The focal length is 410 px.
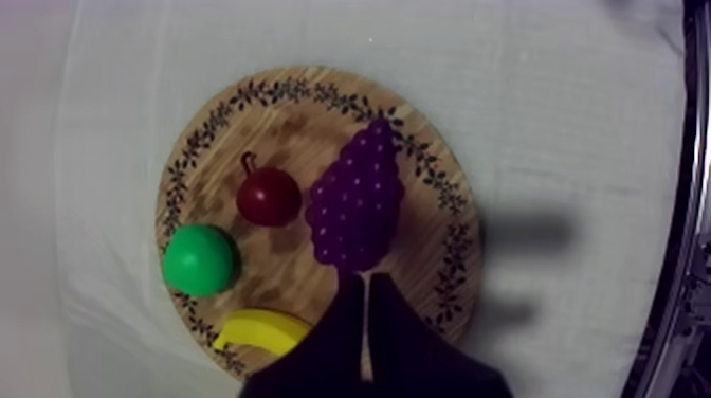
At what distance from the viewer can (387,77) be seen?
33.1 cm

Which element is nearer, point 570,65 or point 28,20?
point 570,65

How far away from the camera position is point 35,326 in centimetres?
46.1

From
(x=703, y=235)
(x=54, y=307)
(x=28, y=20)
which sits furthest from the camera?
(x=54, y=307)

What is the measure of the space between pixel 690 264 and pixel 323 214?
32.2cm

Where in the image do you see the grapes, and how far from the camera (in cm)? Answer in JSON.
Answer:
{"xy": [358, 202], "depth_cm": 29.5}

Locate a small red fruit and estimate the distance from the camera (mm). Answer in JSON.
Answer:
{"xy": [267, 197], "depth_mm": 326}

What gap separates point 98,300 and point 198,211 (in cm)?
23.7

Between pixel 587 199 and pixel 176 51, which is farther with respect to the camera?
pixel 176 51

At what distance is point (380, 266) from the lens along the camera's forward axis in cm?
34.8

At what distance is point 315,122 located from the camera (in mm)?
346

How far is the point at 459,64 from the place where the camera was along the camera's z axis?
313 mm

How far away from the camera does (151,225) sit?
42.1 cm

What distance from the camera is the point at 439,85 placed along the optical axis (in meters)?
0.319

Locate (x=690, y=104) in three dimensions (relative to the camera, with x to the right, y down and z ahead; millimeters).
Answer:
(289, -84, 257)

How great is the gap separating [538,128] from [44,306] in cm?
68.6

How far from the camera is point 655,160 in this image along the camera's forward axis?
27.3cm

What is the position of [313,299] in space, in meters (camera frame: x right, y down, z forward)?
(-0.038, 0.089, 0.369)

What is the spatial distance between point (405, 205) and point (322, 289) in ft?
0.359
